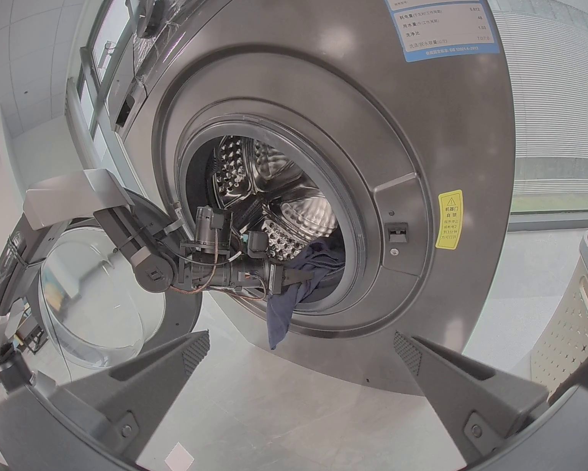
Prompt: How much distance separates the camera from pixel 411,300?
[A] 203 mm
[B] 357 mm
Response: A

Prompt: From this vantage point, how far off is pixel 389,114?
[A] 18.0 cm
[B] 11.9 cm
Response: B

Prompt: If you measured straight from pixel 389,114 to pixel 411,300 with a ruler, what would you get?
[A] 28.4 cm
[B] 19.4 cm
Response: B

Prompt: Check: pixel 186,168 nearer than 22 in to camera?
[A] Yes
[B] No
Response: A

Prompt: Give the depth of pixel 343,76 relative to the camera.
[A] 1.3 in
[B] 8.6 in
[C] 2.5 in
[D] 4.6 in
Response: D

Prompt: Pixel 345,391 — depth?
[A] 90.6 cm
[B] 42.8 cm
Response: B

